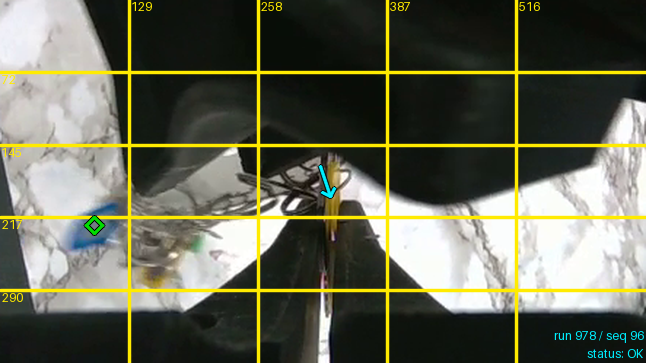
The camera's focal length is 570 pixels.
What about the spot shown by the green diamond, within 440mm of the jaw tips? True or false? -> True
